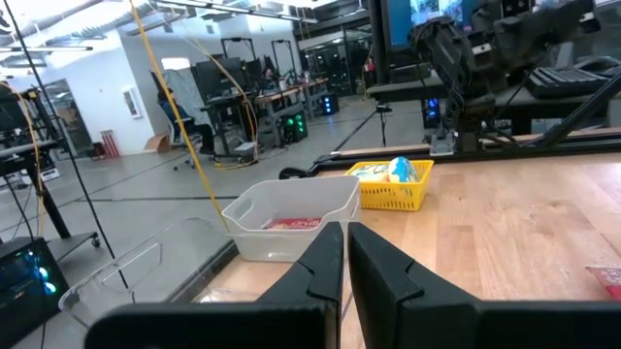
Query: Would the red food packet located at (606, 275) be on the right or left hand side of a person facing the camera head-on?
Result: Left
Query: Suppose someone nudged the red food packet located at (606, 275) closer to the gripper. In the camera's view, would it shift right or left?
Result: Left
